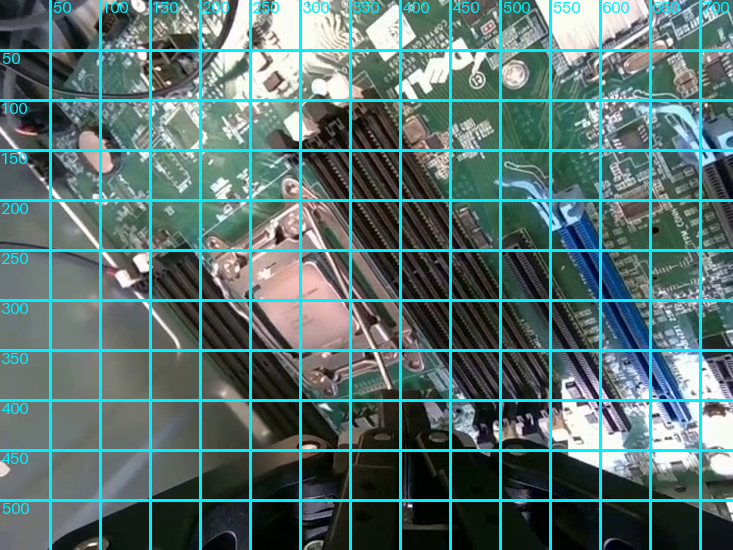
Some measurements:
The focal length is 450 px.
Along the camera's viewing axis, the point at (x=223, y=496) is 0.085 m out.
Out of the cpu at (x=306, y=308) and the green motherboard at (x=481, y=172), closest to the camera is the green motherboard.
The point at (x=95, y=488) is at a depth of 0.200 m.
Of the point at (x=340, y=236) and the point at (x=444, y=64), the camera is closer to the point at (x=444, y=64).
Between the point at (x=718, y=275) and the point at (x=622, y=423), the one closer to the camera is the point at (x=718, y=275).
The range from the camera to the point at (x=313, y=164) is 0.172 m.
